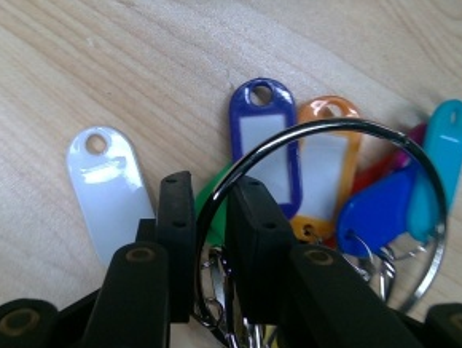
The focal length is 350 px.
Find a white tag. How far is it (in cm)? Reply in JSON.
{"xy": [105, 177], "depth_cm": 11.3}
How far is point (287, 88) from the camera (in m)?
0.118
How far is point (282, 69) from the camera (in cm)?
11.7
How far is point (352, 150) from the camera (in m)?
0.107
